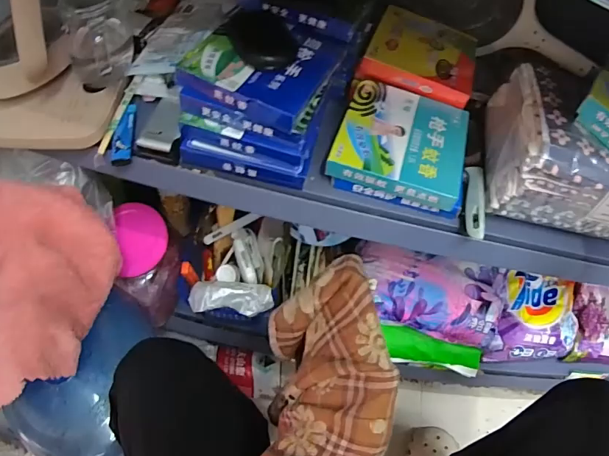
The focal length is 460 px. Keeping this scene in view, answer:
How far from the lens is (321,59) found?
45.6cm

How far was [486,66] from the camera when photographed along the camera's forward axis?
2.069 feet

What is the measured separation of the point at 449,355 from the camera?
2.247 ft

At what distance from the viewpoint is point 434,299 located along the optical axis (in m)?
0.651

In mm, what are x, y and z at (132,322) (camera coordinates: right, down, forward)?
(-236, 121, 567)

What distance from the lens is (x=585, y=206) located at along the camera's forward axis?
42.2 cm

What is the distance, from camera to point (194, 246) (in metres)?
0.736

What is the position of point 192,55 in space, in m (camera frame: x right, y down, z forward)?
(-0.124, -0.165, 0.430)

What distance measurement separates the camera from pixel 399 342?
2.262 feet

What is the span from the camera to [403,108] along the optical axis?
496mm

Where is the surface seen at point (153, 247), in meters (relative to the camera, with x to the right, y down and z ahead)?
(-0.220, 0.028, 0.629)

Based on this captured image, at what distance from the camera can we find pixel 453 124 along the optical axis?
1.598 feet
